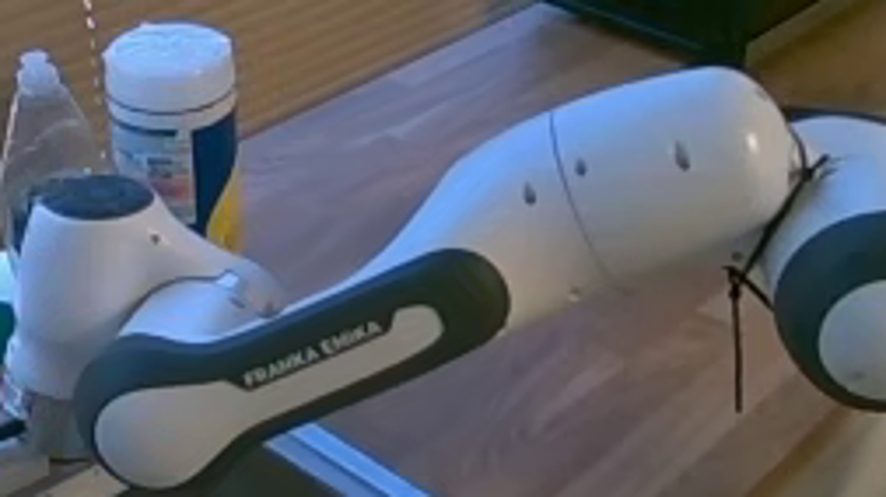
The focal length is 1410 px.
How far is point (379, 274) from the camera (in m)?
0.758
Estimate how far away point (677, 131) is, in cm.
73.4
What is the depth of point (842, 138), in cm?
77.2
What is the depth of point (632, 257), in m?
0.756
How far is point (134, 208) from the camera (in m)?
0.862
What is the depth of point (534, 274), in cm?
75.9
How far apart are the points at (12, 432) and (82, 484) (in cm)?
8.6
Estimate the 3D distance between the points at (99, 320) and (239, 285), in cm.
8.9
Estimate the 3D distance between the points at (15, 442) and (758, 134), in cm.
50.1
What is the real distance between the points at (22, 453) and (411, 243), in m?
0.317
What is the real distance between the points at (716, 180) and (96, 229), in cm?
35.9
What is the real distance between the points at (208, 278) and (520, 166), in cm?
21.5
